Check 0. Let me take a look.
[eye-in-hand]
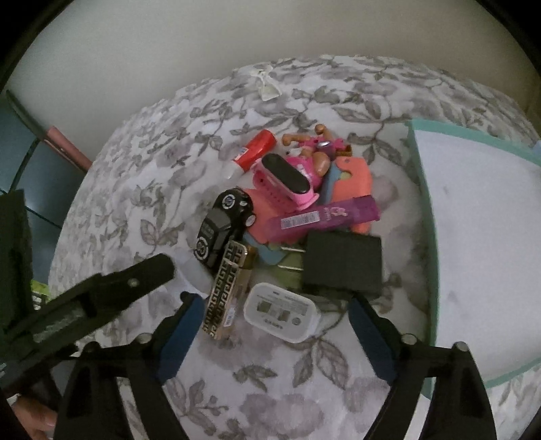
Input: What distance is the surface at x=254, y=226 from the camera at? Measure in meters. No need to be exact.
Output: 0.17 metres
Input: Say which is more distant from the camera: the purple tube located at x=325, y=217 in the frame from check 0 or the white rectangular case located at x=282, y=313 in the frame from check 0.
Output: the purple tube
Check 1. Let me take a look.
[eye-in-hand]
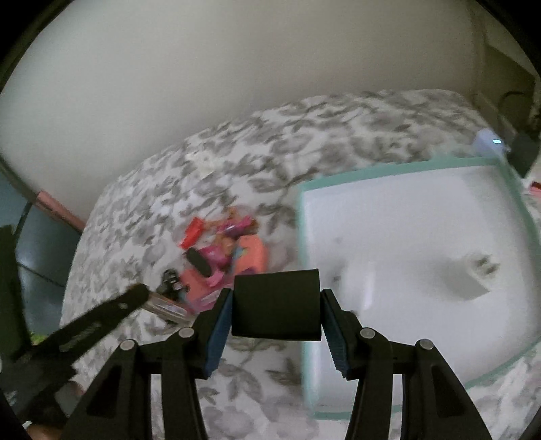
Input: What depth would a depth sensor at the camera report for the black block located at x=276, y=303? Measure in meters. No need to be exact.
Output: 0.11 metres
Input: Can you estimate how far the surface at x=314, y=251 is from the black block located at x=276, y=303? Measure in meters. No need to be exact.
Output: 0.12 metres
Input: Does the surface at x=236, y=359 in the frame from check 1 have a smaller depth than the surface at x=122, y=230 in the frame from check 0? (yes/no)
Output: yes
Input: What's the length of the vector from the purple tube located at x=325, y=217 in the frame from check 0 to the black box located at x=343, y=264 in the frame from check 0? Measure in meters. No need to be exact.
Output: 0.04 metres
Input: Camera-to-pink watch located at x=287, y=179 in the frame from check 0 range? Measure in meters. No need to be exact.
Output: 0.14 metres
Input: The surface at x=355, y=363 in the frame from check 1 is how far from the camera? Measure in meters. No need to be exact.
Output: 0.07 metres
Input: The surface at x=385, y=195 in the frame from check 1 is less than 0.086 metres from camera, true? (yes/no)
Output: no
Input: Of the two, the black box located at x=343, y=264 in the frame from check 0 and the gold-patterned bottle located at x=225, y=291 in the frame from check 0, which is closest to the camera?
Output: the black box
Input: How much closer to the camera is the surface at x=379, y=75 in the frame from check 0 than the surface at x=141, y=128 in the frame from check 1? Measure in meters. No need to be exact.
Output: 0.25 metres
